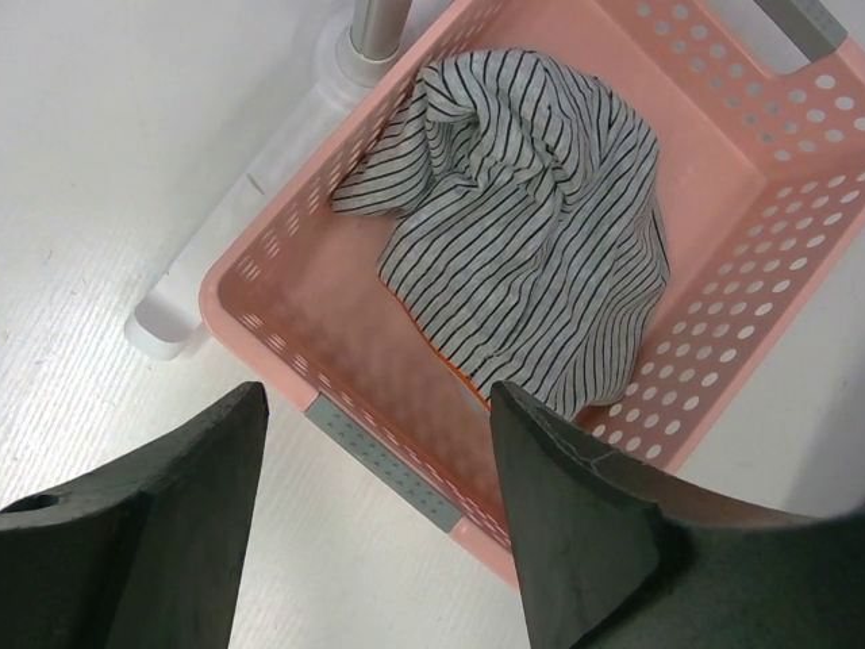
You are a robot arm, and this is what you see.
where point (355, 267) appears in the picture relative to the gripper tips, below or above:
above
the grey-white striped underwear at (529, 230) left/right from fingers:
2.7 inches to the right
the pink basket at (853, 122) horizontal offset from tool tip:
9.4 inches to the right
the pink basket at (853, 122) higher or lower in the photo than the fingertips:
higher
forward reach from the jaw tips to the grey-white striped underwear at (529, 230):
4.7 inches
